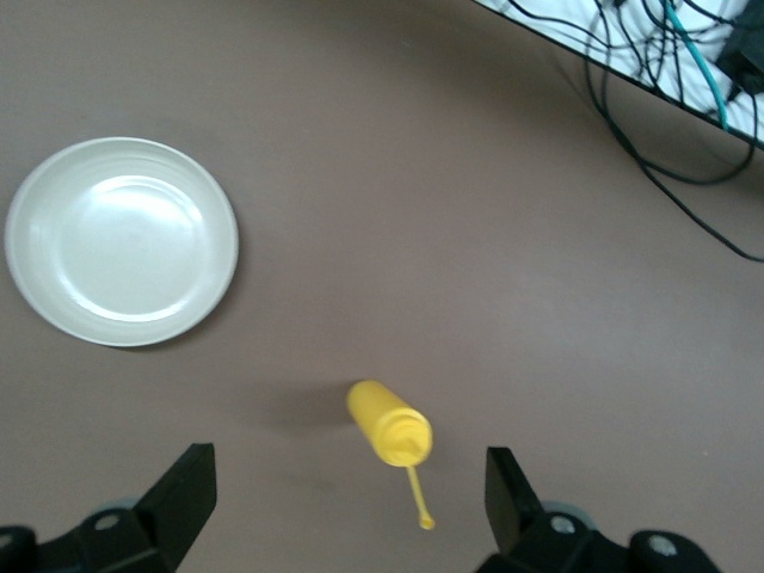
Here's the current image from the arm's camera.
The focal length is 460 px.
- the yellow squeeze bottle or the plate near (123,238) closer to end-of-arm tool: the yellow squeeze bottle
